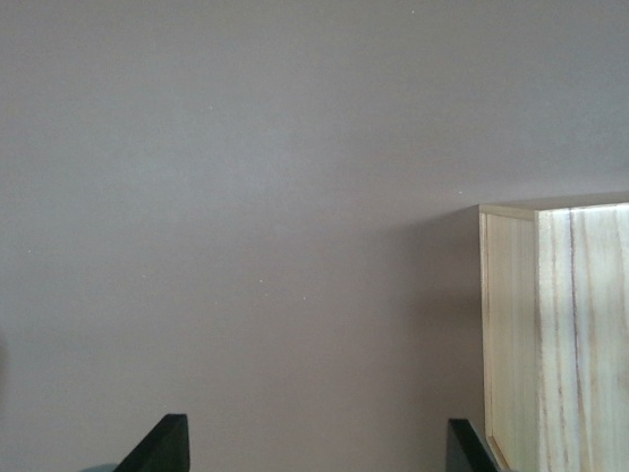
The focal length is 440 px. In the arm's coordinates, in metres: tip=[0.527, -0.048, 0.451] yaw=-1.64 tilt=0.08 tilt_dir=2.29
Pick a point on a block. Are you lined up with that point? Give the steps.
Block: at (595, 277)
Spot straight below the gripper: (357, 273)
Gap right in the image ≈ 0.222 m
Gap up in the image ≈ 0.023 m
Image right, in the arm's axes = (cos(yaw), sin(yaw)) = (cos(-1.64), sin(-1.64)) = (-0.069, -0.998)
Image up, in the arm's axes = (-sin(yaw), cos(yaw)) = (0.998, -0.069)
Move = gap right × image right + gap up × image up = 0.222 × (-0.069, -0.998) + 0.023 × (0.998, -0.069) = (0.008, -0.223) m
Target = tip + move = (0.527, -0.048) + (0.008, -0.223) = (0.535, -0.271) m
Length of the move = √(0.008² + (-0.223)²) = 0.223 m
Lined up (within 0.02 m)? 0.223 ≥ 0.02, so no
